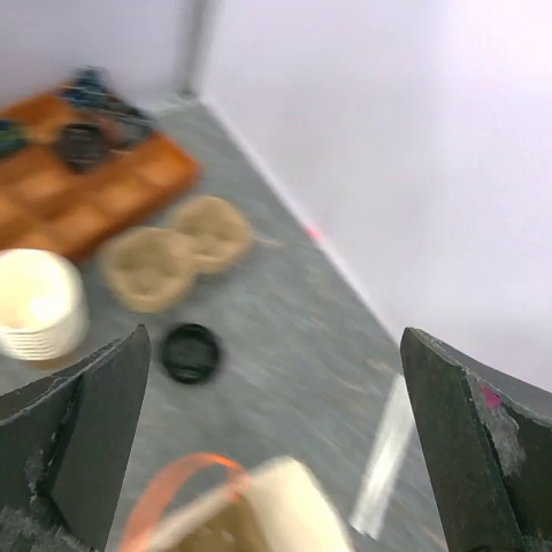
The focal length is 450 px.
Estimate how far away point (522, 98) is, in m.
0.48
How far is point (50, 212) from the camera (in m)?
0.66
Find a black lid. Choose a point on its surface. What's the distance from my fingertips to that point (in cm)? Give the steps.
Where the fingertips would meet: pixel (274, 340), depth ≈ 14.9 cm
Black lid: pixel (189, 347), depth ≈ 64.0 cm
Forward = object depth − fingertip depth = 64.0 − 14.9 = 49.1 cm
Right of the fingertips ≈ -12.8 cm
Down from the fingertips ≈ 8.0 cm
Distance = √(forward² + right² + down²) = √(49.1² + (-12.8)² + 8.0²) = 51.4 cm
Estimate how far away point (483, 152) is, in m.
0.54
